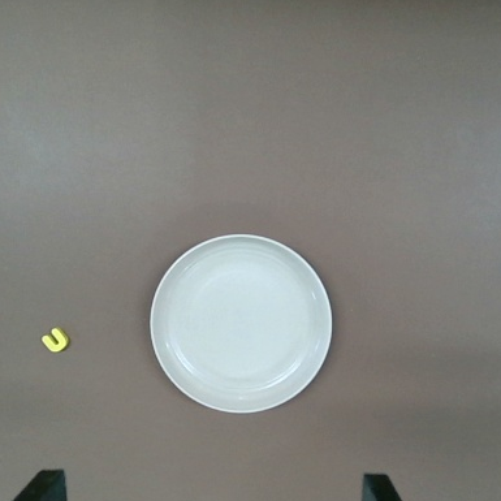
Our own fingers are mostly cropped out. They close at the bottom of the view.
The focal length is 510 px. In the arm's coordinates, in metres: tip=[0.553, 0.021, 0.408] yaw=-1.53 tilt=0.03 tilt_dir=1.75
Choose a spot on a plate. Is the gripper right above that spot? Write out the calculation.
Plate: at (241, 315)
Going straight down, the gripper lands at: (249, 310)
Error right in the image: about -0.009 m
Error up in the image: about -0.005 m
Image right, in the arm's axes = (cos(yaw), sin(yaw)) = (cos(-1.53), sin(-1.53)) = (0.041, -0.999)
Image up, in the arm's axes = (-sin(yaw), cos(yaw)) = (0.999, 0.041)
Move = error right * image right + error up * image up = -0.009 * (0.041, -0.999) + (-0.005) * (0.999, 0.041) = (-0.005, 0.009) m
Target = tip + move = (0.553, 0.021) + (-0.005, 0.009) = (0.548, 0.030) m
Distance to move = sqrt((-0.005)^2 + 0.009^2) = 0.010 m
Lined up (within 0.02 m)? 0.010 < 0.02, so yes
